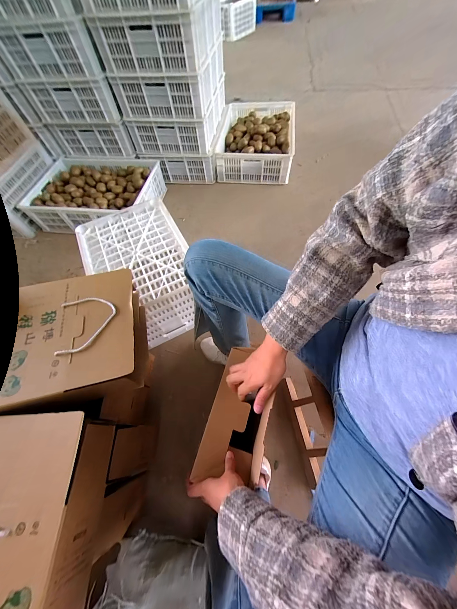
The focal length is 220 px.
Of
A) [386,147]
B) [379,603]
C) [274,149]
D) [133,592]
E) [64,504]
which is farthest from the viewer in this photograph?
[386,147]

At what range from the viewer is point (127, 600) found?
1.585 ft

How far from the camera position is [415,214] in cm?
23.5

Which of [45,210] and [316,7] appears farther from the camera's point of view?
[316,7]

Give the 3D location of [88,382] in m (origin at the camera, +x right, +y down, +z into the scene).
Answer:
(-0.273, 0.153, 0.438)

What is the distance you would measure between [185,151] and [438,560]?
148.8cm

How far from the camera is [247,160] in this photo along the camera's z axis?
115.6 centimetres

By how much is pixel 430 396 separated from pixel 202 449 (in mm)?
419

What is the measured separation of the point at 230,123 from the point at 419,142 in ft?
4.670

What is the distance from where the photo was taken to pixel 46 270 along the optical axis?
112.5 cm

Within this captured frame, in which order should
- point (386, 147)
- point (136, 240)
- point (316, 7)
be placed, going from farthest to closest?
point (316, 7) > point (386, 147) > point (136, 240)

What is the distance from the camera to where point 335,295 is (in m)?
0.356

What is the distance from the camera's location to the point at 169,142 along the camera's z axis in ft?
3.671

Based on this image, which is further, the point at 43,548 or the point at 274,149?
the point at 274,149

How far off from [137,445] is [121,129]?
1.371 metres

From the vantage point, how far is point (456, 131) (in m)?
0.200

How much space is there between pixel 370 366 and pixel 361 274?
0.474ft

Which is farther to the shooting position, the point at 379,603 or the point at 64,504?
the point at 64,504

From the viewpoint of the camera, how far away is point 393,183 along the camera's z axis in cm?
25.7

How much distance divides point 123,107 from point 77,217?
0.544 metres

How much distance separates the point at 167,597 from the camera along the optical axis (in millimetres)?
482

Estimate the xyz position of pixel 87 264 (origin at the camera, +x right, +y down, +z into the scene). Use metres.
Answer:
(-0.486, -0.139, 0.775)

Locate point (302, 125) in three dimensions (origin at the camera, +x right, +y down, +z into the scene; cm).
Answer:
(44.1, -107.3, 134.6)
